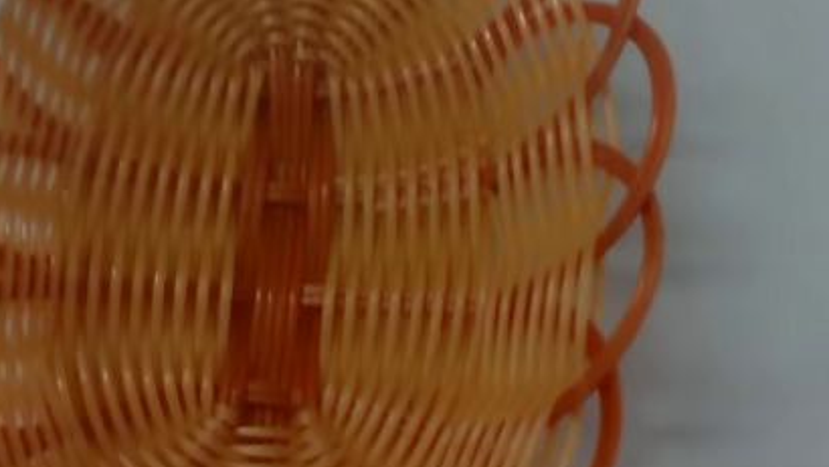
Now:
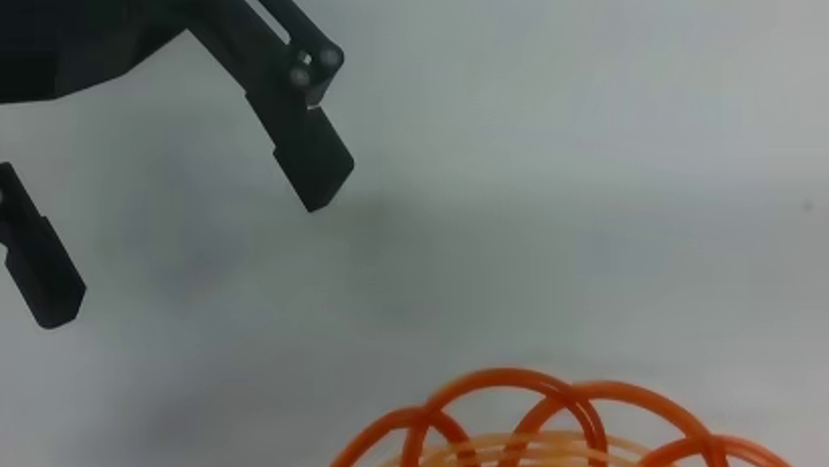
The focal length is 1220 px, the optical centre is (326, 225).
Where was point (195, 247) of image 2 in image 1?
out of view
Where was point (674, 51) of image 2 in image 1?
out of view
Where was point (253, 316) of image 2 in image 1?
out of view
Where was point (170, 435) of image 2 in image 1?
out of view
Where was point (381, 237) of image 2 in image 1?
out of view
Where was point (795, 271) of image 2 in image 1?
out of view
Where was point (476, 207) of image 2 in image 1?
out of view
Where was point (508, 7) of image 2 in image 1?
out of view
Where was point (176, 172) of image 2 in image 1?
out of view
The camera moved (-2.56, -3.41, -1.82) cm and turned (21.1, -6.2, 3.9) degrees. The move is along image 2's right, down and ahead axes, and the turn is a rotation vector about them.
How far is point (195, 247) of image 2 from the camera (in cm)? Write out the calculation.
In image 1: out of view, so can't triangulate
Estimated depth ≈ 35.7 cm
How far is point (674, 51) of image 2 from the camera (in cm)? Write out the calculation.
In image 1: out of view, so can't triangulate
Estimated depth ≈ 41.2 cm
